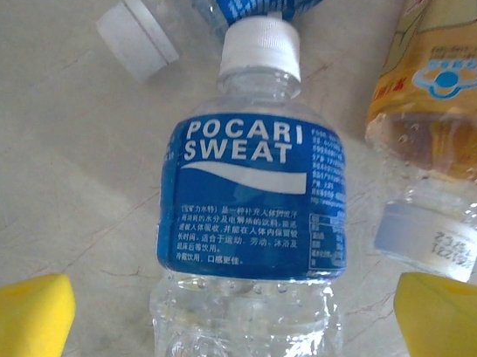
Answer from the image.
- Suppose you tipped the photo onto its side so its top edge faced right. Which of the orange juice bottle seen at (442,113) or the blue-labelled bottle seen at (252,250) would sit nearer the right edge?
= the orange juice bottle
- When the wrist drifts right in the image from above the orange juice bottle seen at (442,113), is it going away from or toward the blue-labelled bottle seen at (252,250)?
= away from
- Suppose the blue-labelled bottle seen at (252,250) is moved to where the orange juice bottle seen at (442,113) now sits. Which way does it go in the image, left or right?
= right
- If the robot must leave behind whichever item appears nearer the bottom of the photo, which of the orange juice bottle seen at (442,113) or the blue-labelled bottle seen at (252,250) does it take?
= the orange juice bottle
